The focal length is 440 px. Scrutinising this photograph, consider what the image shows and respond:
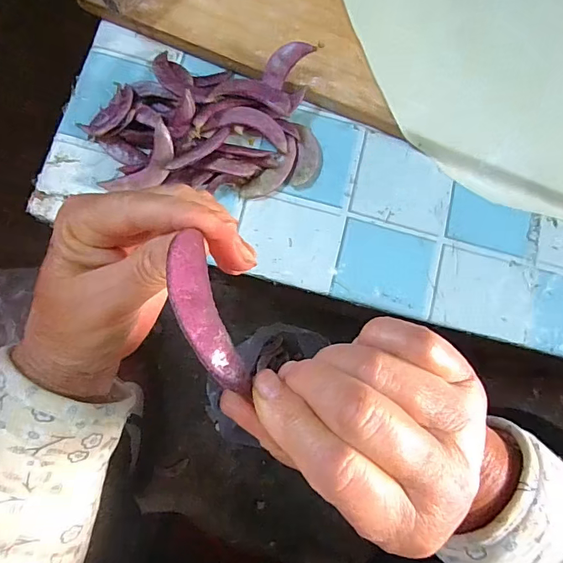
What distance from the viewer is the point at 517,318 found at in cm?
43.1

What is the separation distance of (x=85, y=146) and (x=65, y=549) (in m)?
0.332

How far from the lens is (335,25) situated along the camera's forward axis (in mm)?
442

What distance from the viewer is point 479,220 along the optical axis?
443 millimetres

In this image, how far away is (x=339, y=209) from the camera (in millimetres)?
428

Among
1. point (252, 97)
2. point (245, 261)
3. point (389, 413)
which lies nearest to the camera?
point (389, 413)

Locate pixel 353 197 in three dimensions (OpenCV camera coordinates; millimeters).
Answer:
(71, -83, 431)

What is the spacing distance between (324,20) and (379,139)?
5.22 inches

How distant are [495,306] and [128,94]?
1.337 feet

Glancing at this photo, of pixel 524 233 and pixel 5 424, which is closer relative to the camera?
pixel 5 424

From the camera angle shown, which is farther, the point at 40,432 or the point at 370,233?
the point at 370,233

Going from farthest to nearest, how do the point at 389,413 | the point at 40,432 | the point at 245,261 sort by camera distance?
the point at 40,432
the point at 245,261
the point at 389,413

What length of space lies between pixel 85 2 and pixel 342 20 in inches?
10.18

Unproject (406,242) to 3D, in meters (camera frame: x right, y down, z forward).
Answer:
(0.123, -0.038, 0.429)

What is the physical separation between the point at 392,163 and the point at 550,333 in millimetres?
229

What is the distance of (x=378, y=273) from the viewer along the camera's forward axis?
1.385ft

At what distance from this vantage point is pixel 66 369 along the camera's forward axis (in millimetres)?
232

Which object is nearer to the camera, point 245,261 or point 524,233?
point 245,261

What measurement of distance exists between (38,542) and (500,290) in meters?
0.422

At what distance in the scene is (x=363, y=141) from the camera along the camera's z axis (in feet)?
1.453

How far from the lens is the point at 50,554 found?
9.66 inches

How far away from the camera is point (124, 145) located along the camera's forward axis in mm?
409

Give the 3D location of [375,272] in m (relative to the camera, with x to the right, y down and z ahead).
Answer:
(0.091, -0.009, 0.422)
